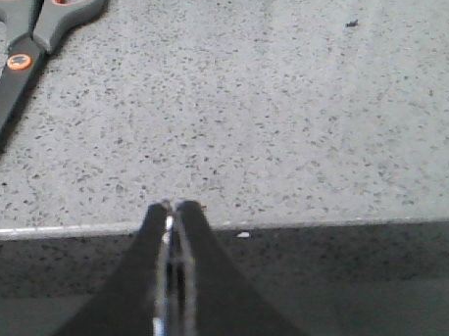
Q1. How far is the fingertip position from the scissors at (37, 18)? [millimeters] Answer in a sentence.
A1. From the end effector fingertips to the scissors at (37, 18) it is 188 millimetres.

